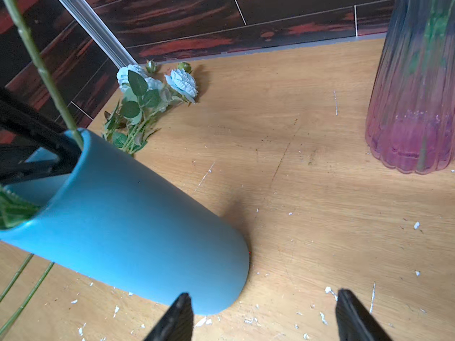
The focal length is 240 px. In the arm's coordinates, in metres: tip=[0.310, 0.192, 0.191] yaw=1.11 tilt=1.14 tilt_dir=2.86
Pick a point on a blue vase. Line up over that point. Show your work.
Blue vase: at (132, 221)
Where the gripper would land: (325, 338)
Gap right in the picture ~ -0.090 m
Gap up in the picture ~ 0.049 m
Picture right, in the arm's axes = (cos(yaw), sin(yaw)) = (cos(1.11), sin(1.11)) = (0.445, 0.896)
Picture up, in the arm's axes = (-sin(yaw), cos(yaw)) = (-0.896, 0.445)
Move = gap right * picture right + gap up * picture up = -0.090 * (0.445, 0.896) + 0.049 * (-0.896, 0.445) = (-0.084, -0.059) m
New position = tip + move = (0.310, 0.192) + (-0.084, -0.059) = (0.226, 0.133) m
Length of the move = sqrt((-0.084)**2 + (-0.059)**2) = 0.103 m
Lined up before the move (within 0.02 m)? 0.103 >= 0.02, so no
